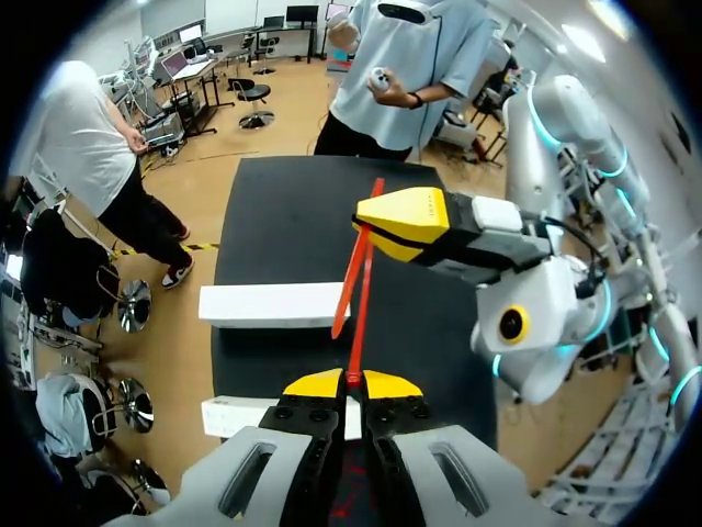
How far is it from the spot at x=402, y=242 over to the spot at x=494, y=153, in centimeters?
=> Somewhere around 315.6 centimeters.
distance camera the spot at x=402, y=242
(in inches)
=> Close to 5.3 inches.
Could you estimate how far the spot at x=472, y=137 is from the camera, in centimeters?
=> Somewhere near 192.6 centimeters.
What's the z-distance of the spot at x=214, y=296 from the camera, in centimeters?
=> About 35.9 centimeters.
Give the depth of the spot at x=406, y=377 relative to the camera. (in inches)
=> The depth is 18.6 inches.
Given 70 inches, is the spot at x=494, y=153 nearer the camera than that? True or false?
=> false
